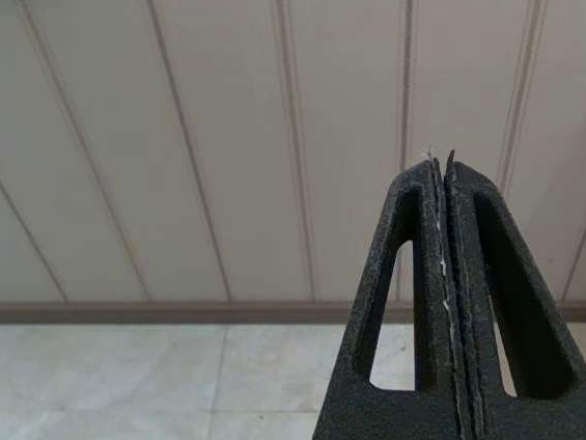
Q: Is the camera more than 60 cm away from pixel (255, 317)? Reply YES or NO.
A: YES.
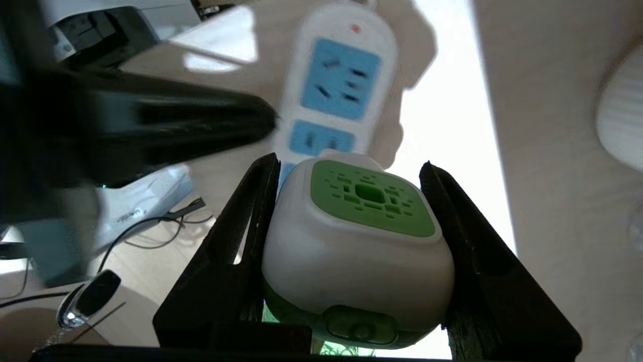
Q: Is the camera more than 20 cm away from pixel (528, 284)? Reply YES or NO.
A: NO.
